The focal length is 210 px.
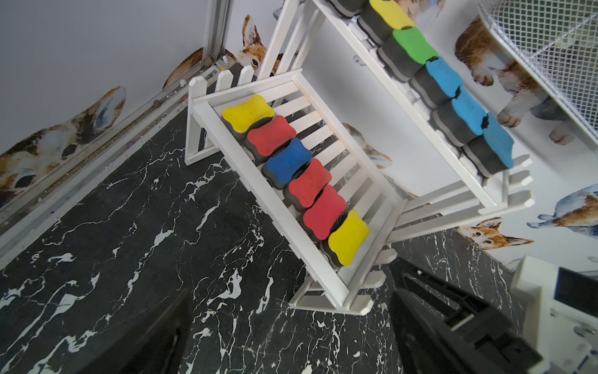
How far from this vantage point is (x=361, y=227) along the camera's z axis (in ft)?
0.907

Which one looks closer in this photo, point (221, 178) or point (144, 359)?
point (144, 359)

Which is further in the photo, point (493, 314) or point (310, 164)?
point (310, 164)

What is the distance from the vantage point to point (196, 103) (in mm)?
250

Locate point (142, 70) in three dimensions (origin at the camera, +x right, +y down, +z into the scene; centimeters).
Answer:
(-26.3, -18.5, 36.7)

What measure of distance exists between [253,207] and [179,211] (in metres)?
0.117

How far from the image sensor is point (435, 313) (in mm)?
283

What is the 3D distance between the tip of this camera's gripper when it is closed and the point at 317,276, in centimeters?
14.8

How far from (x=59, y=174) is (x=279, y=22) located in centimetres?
37.7

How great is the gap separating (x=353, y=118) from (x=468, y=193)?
1.169 feet

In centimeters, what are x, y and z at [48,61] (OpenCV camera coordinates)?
(-26.3, -12.3, 22.5)

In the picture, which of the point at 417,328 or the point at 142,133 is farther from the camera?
the point at 142,133

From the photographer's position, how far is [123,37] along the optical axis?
0.968 feet

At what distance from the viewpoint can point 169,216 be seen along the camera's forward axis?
12.46 inches

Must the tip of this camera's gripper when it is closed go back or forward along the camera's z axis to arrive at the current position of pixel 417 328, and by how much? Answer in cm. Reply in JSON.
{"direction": "back", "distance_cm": 1.9}

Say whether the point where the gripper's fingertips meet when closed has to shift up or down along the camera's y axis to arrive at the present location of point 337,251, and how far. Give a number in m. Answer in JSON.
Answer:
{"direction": "down", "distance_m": 0.025}

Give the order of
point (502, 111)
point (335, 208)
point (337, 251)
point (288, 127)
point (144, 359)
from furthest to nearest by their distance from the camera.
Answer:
point (502, 111), point (288, 127), point (335, 208), point (337, 251), point (144, 359)

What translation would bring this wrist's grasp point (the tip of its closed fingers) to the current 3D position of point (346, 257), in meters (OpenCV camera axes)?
(0.065, 0.033, 0.155)

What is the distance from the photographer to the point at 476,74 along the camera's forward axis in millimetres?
393

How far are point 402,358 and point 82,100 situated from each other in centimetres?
43.7

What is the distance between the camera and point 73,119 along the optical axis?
0.297m

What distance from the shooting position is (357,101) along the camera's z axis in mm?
506

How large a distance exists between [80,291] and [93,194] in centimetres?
11.6

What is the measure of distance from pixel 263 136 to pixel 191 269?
8.13 inches

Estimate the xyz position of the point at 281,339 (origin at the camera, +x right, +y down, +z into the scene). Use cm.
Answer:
(-1.7, 22.1, 31.5)

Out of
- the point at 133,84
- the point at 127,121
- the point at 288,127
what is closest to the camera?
the point at 288,127

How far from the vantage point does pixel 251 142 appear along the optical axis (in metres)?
0.255
